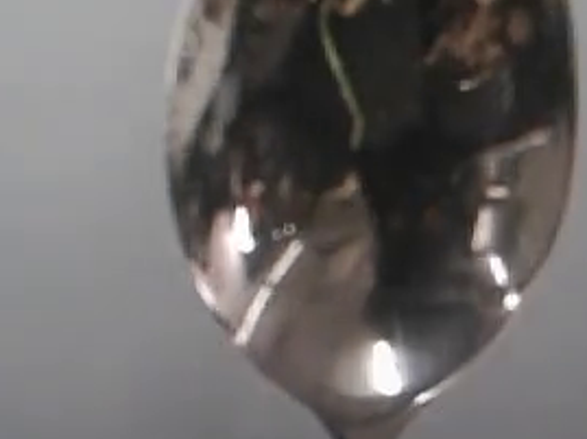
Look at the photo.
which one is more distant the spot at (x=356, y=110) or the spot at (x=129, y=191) The spot at (x=129, y=191)
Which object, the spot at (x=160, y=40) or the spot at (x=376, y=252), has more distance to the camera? The spot at (x=160, y=40)
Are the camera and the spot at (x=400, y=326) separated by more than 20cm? No
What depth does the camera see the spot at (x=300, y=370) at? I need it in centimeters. 11.1cm
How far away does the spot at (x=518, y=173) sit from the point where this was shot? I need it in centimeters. 10.9cm
